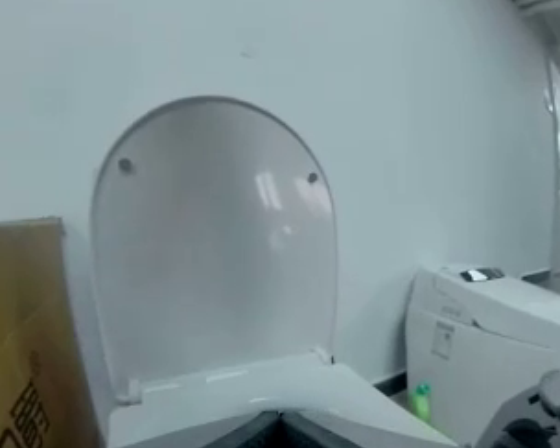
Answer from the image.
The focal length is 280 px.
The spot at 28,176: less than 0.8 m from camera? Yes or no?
Yes.
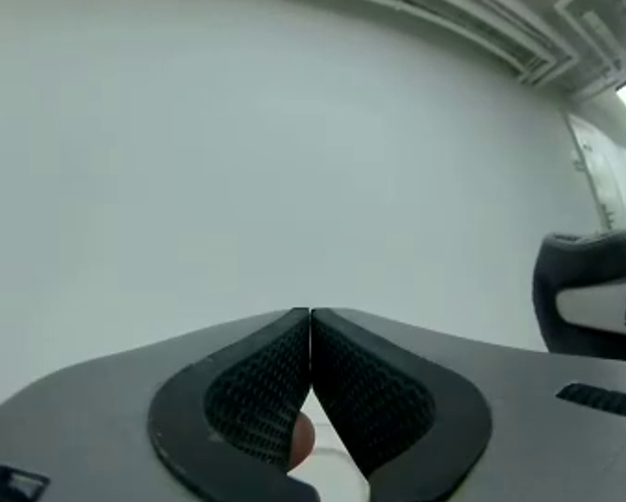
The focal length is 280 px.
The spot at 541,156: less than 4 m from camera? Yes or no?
Yes.
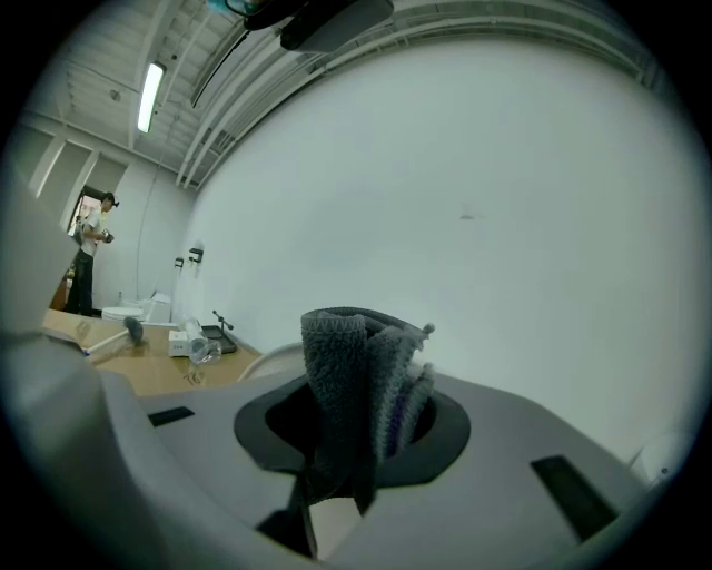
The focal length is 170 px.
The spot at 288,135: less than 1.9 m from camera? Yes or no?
Yes.
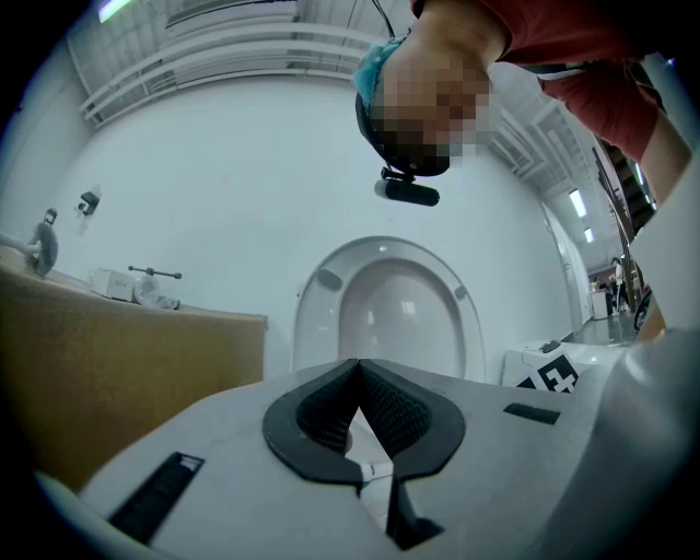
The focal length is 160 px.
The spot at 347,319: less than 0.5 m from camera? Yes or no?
Yes.
